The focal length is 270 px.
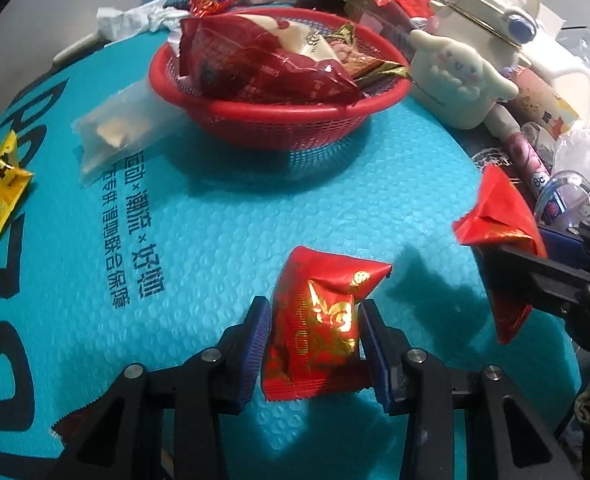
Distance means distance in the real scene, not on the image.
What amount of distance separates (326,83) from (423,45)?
0.438 ft

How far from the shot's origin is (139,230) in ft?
0.452

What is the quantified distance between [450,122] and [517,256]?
0.635 feet

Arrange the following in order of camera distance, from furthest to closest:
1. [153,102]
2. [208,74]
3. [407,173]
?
[407,173], [153,102], [208,74]

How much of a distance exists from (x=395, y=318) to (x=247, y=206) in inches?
4.08

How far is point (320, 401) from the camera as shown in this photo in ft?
0.358

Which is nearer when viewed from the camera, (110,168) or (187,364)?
(187,364)

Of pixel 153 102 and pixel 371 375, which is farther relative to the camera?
pixel 153 102

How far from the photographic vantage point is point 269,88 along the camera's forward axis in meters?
0.109

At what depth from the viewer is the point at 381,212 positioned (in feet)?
0.517

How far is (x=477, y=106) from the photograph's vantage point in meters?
0.169

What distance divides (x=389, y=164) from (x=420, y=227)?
0.051m

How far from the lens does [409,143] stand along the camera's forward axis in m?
0.184

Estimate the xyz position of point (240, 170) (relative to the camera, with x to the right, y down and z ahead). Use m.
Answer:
(-0.035, -0.044, 0.162)

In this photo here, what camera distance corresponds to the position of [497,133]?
22.7 centimetres

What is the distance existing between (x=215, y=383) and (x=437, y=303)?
0.124 metres

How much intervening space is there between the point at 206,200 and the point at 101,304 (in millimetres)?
88

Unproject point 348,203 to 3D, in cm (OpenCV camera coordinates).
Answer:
(3.2, -2.2, 15.8)

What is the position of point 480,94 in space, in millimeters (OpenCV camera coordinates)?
(150, -119, 154)

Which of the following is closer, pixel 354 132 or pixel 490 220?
pixel 490 220

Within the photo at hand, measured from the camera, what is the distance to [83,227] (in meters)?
0.133

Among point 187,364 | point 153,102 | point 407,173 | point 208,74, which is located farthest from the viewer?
point 407,173

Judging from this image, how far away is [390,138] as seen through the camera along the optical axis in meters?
0.185
